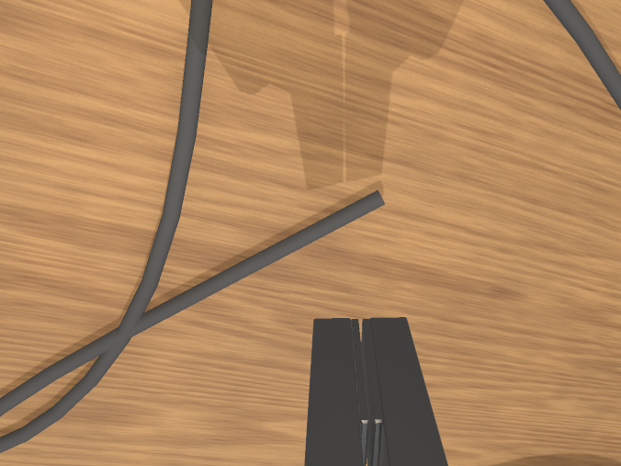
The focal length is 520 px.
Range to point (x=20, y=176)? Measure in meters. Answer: 0.147 m
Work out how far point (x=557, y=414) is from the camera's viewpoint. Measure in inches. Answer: 9.7 in
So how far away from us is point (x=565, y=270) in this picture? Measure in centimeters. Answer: 20.2 cm
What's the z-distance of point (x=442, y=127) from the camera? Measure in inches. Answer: 6.4 in
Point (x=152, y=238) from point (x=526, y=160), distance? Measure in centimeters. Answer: 12.6 cm
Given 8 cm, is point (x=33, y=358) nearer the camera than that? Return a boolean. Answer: false
